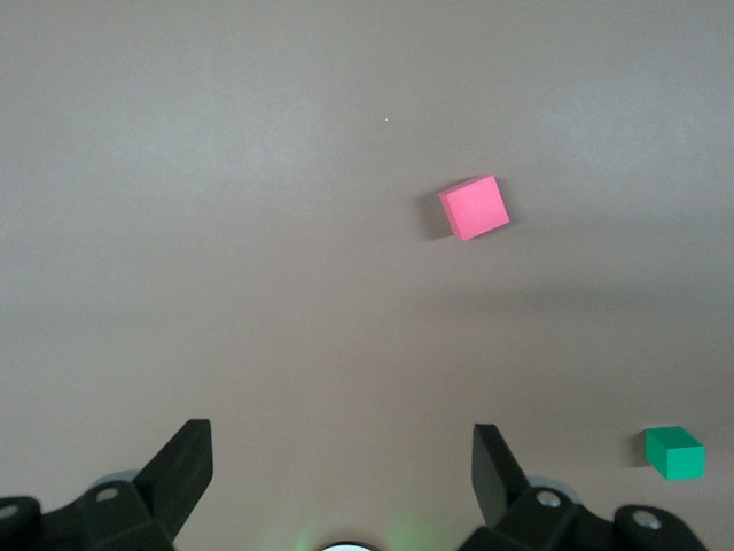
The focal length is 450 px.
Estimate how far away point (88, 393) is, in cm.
64.9
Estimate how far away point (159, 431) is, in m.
0.660
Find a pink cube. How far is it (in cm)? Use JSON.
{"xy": [475, 209], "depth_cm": 52.2}
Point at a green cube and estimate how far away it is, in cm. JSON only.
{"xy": [673, 452], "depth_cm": 59.7}
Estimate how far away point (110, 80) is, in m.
0.553
